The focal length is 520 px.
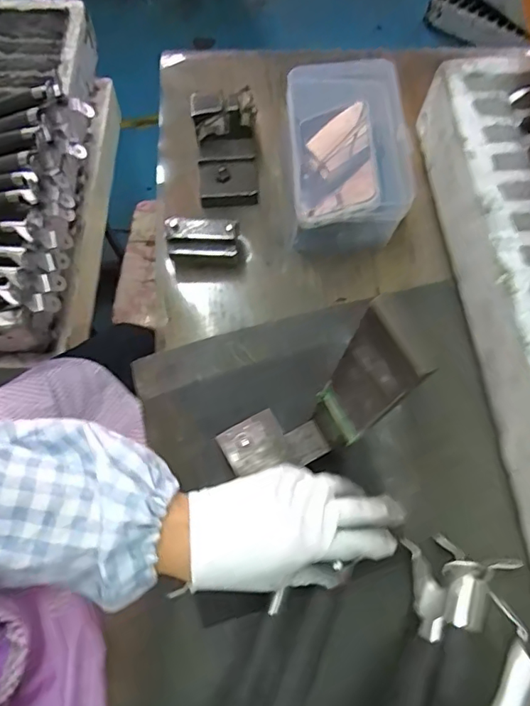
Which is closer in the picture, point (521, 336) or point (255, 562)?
point (255, 562)

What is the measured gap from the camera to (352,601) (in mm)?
439

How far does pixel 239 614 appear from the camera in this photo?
43.3 cm

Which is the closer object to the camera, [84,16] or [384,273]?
[384,273]

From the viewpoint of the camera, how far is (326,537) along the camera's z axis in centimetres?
36.1

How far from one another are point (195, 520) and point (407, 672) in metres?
0.213

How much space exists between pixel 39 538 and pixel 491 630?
345 millimetres

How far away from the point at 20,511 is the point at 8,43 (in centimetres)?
80.1

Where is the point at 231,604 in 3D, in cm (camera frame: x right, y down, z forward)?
(-2.8, 21.0, 43.5)

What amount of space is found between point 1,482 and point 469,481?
1.265 ft

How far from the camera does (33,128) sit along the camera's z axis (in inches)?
26.92

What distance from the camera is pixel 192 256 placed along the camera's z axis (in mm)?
527

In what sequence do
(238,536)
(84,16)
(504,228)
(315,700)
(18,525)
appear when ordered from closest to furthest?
(18,525), (238,536), (315,700), (504,228), (84,16)

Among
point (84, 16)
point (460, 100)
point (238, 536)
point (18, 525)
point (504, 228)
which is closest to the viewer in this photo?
point (18, 525)

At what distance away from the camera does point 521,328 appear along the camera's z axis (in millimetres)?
437

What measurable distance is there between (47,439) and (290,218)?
334 mm

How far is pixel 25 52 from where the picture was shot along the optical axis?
81.3 cm

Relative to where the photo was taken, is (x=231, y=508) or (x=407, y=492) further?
(x=407, y=492)

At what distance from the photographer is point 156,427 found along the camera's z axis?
485 millimetres

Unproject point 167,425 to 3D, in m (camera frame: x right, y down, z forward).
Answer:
(-0.090, 0.067, 0.484)

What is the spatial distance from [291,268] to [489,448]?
264mm

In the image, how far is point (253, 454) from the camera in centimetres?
43.1

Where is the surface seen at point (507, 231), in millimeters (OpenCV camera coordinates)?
(218, -109, 471)
